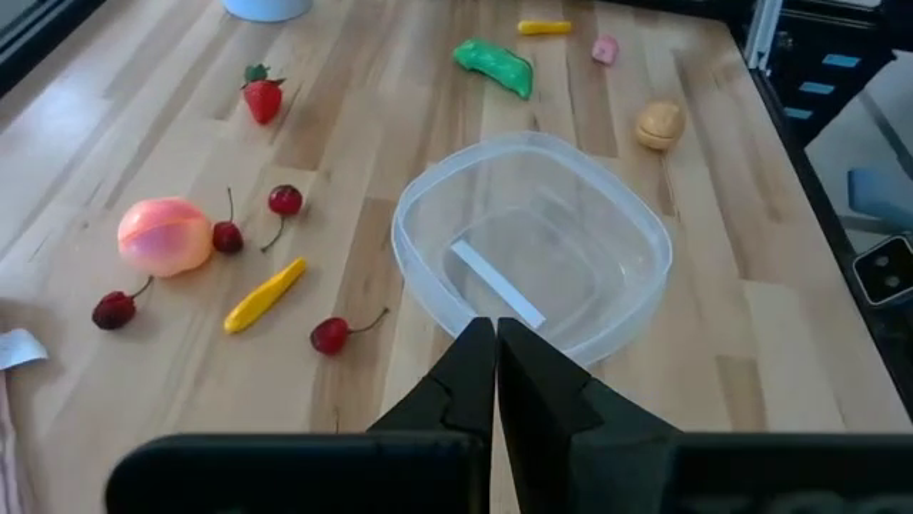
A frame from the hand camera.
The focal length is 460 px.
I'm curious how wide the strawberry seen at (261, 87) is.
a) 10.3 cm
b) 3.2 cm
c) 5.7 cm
b)
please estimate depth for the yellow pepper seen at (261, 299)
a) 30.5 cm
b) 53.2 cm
a)
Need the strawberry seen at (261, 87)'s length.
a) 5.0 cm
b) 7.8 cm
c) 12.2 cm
a)
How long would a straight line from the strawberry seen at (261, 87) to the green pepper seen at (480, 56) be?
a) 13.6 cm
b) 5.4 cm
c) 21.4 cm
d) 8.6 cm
c)
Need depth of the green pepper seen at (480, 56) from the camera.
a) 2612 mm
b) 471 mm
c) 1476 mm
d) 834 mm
b)
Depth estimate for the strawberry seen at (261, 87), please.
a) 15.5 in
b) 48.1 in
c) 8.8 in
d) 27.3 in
a)
